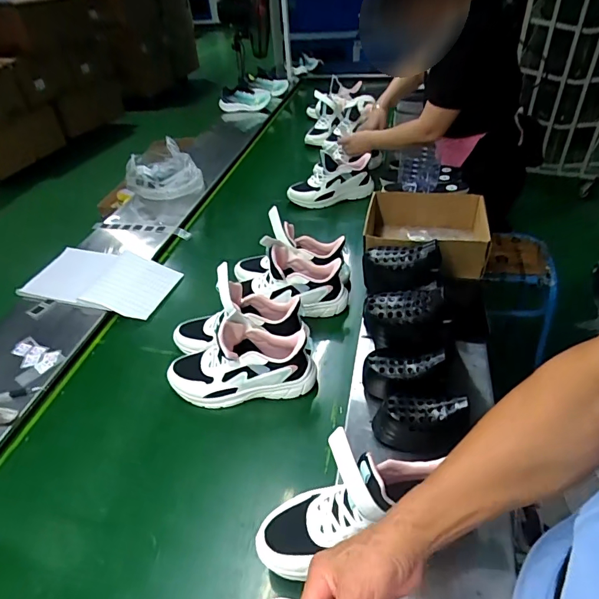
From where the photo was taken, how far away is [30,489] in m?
0.670

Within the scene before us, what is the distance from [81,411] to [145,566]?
12.54 inches

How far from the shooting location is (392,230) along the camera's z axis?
1.117 meters

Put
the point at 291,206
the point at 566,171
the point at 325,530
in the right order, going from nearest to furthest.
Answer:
the point at 325,530 → the point at 291,206 → the point at 566,171

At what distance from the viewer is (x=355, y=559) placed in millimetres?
363

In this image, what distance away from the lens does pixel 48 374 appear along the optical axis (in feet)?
2.703

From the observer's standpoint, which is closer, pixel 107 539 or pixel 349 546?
pixel 349 546

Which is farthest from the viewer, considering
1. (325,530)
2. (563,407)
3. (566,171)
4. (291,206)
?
(566,171)

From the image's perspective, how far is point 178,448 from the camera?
71.2 cm

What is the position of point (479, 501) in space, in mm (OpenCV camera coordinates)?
(158, 177, 369)

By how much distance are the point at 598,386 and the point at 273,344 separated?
0.522 metres

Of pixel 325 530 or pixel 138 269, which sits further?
pixel 138 269

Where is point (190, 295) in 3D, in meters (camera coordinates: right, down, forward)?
(-0.274, -0.011, 1.058)

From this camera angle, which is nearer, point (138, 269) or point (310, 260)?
point (310, 260)

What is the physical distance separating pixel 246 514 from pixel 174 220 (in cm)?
92.0

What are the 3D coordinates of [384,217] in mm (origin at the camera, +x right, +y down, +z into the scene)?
(220, -213, 1100)

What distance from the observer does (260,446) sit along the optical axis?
2.331 feet

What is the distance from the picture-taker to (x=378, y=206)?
108.2 centimetres

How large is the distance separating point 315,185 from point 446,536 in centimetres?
108.5

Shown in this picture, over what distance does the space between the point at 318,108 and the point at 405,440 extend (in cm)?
145.4

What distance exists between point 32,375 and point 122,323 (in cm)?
19.9

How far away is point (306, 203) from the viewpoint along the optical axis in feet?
4.240

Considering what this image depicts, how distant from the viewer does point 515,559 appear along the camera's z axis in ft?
2.036
